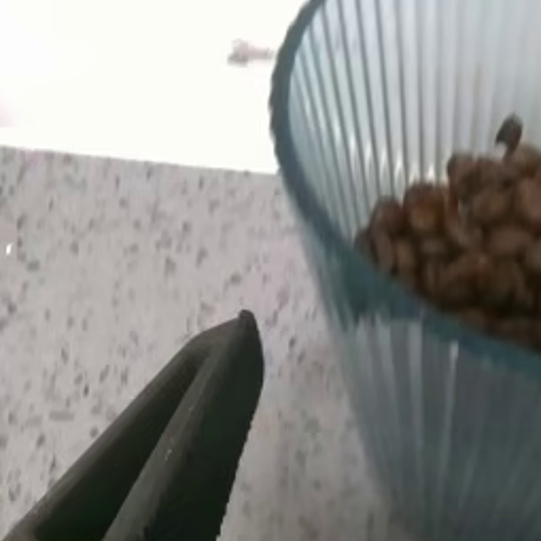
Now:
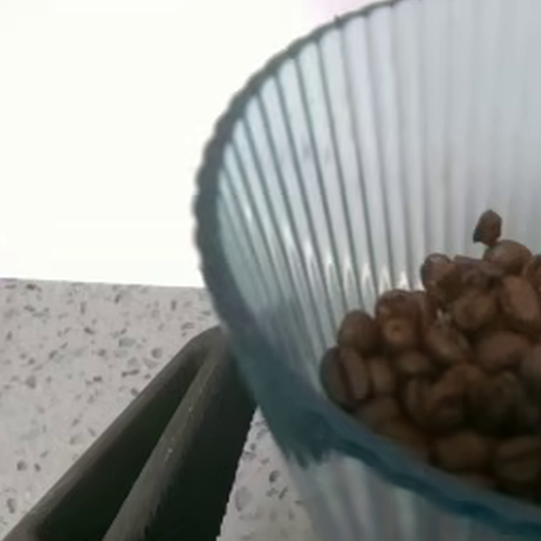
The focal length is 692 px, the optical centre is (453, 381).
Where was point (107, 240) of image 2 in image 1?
[138, 117]
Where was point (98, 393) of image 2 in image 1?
[135, 262]
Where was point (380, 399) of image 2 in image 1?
[403, 274]
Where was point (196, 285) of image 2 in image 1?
[221, 164]
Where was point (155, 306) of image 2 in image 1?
[184, 184]
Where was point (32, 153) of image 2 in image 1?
[71, 29]
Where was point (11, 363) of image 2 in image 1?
[55, 230]
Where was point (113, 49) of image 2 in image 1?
out of view
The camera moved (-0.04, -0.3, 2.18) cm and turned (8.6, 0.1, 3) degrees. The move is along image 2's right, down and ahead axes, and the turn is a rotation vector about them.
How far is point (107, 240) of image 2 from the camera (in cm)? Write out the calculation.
In image 1: (138, 117)
Lens distortion: small
With the camera's turn undone = (138, 117) rotated by (-8.6, -0.1, -3) degrees = (140, 246)
Parallax in x = 140 − 107 = 33 px
Pixels from centre = 140 − 453 = -313 px
Depth = (focal length × move right − pixels from centre × move ahead) / parallax = (692 × (-0.04) − (-313) × 2.18) / 33 = (-27.68 − (-682.34)) / 33 = 654.66 / 33 = 19.8 cm
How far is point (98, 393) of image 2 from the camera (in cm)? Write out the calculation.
In image 1: (135, 262)
Lens distortion: small
With the camera's turn undone = (135, 262) rotated by (-8.6, -0.1, -3) degrees = (135, 383)
Parallax in x = 135 − 98 = 37 px
Pixels from centre = 135 − 453 = -318 px
Depth = (focal length × move right − pixels from centre × move ahead) / parallax = (692 × (-0.04) − (-318) × 2.18) / 37 = (-27.68 − (-693.24)) / 37 = 665.56 / 37 = 18.0 cm
